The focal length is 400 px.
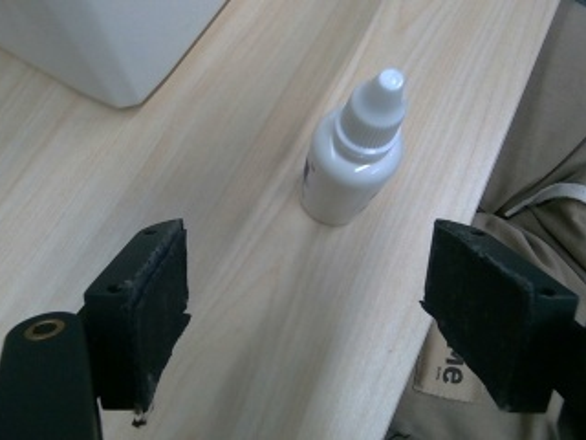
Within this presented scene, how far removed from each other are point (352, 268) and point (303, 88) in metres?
0.090

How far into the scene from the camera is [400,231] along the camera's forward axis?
0.179m

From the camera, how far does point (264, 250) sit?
0.563 feet

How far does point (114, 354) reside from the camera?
68mm

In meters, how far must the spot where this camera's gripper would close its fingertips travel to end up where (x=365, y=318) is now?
0.070

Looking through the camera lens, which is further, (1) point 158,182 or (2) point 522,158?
(2) point 522,158

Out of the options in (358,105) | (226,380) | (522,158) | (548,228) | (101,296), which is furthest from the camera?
(522,158)

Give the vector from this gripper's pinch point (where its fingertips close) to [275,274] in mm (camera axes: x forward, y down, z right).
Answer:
(56, 16, -12)

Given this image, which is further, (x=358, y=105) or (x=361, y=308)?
(x=361, y=308)

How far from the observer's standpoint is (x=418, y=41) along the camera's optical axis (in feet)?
0.685

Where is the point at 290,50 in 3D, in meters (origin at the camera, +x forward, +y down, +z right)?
(0.200, -0.086, -0.002)

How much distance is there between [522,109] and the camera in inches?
13.05

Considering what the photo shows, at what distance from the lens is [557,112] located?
1.072 feet

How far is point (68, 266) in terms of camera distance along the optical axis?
162 mm

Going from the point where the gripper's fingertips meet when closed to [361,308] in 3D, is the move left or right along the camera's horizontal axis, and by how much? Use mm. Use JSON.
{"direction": "right", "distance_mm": 24}

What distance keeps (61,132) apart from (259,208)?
0.099 meters

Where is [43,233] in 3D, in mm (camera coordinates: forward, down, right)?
(165, 6, -108)

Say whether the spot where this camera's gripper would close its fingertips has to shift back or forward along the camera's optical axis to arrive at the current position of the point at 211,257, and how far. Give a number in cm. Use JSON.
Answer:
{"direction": "forward", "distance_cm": 5.5}

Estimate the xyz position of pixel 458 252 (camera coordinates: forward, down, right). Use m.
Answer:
(0.091, 0.007, 0.037)

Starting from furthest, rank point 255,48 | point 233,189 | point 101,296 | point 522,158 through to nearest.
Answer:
point 522,158
point 255,48
point 233,189
point 101,296

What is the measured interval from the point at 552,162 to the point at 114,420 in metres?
0.356

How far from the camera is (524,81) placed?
0.208 metres

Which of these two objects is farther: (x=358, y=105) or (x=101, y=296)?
(x=358, y=105)

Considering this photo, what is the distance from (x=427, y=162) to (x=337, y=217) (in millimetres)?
57

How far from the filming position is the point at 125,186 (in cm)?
17.3

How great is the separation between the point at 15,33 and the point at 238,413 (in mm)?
178

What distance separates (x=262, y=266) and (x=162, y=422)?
0.072 meters
